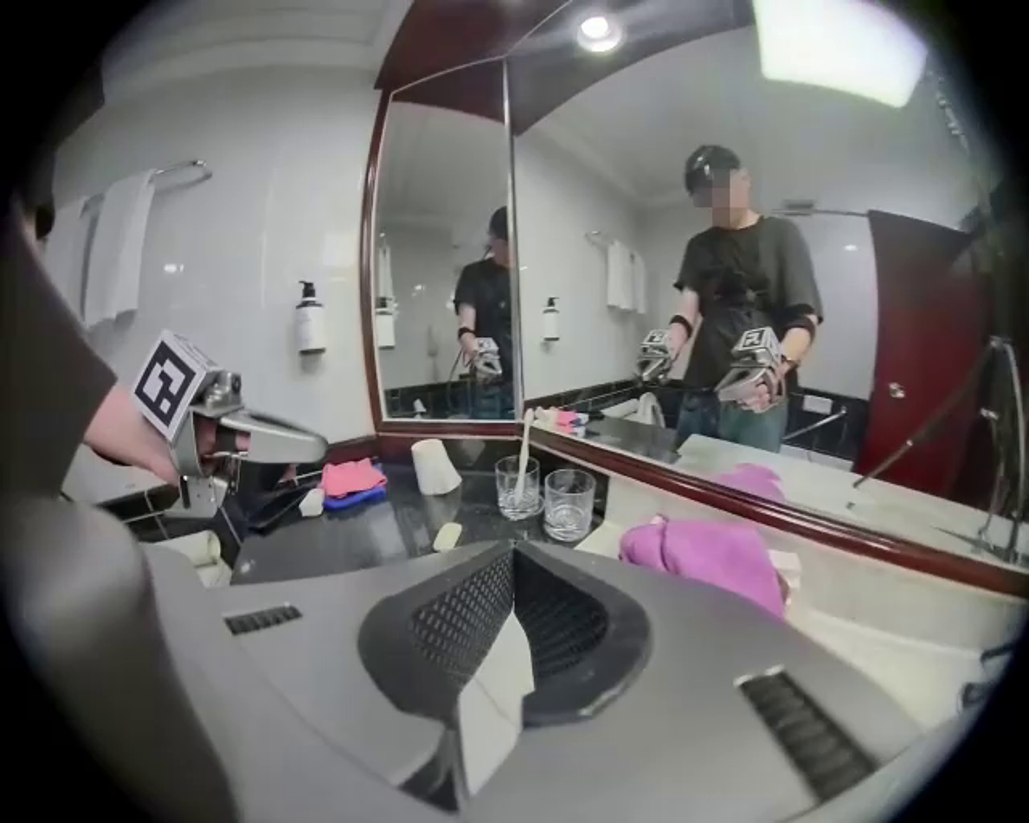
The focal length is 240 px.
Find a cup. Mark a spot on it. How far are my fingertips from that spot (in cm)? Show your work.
Where the fingertips would meet: at (503, 530), depth ~ 10.7 cm
Cup: at (566, 503), depth ~ 34.5 cm
Forward = object depth - fingertip depth = 34.5 - 10.7 = 23.8 cm
Right of the fingertips ~ 7.9 cm
Down from the fingertips ~ 7.7 cm
Total distance = sqrt(forward**2 + right**2 + down**2) = sqrt(23.8**2 + 7.9**2 + 7.7**2) = 26.2 cm
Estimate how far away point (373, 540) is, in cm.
35.1
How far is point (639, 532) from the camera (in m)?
0.249
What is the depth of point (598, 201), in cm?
102.0
